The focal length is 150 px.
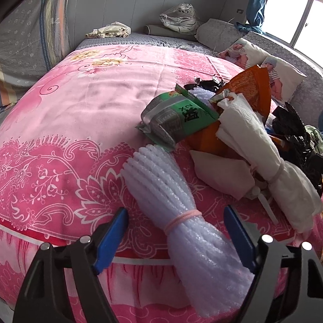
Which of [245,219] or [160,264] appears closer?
[160,264]

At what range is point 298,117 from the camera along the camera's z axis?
0.140m

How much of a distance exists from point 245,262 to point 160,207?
0.068 m

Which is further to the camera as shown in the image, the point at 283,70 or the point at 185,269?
the point at 283,70

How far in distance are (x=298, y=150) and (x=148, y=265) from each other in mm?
195

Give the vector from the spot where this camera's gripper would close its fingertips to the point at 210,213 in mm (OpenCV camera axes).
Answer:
(32, 7, 2)

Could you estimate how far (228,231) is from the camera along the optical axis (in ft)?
0.311

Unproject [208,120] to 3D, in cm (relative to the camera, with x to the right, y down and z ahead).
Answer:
(4.9, -4.4, 15.2)

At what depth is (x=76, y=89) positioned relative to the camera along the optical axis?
0.241 meters

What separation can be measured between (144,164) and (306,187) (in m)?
0.166

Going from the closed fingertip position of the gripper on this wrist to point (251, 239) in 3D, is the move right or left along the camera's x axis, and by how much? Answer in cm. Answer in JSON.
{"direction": "right", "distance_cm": 3.7}

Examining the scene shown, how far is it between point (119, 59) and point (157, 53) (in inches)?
5.32

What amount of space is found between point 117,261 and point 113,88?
26.7 cm

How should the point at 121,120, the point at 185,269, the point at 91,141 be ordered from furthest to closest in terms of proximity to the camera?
the point at 121,120, the point at 91,141, the point at 185,269

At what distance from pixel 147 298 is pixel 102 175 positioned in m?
0.119

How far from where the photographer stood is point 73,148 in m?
0.161

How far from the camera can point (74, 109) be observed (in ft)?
0.668

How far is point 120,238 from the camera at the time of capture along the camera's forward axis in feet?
0.325

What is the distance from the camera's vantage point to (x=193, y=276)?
0.074 m

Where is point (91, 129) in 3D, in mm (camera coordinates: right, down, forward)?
(-92, -42, 181)

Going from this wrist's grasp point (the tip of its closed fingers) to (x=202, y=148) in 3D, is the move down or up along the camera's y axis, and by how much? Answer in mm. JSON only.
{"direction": "up", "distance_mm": 56}

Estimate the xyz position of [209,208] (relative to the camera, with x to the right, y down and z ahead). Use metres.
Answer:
(0.045, 0.044, 0.136)

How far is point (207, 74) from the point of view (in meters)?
0.354

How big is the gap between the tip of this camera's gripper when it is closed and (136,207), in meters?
0.035

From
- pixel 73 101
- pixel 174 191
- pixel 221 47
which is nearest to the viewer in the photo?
pixel 174 191

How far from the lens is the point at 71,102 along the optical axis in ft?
0.703

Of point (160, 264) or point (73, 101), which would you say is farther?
point (73, 101)
